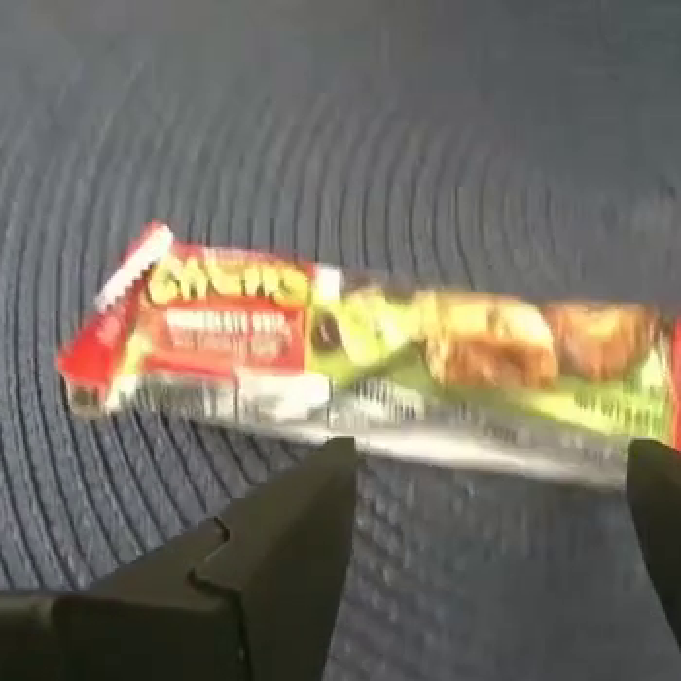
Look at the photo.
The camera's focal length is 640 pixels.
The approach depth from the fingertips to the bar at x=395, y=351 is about 0.019 m.
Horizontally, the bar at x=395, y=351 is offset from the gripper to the left.
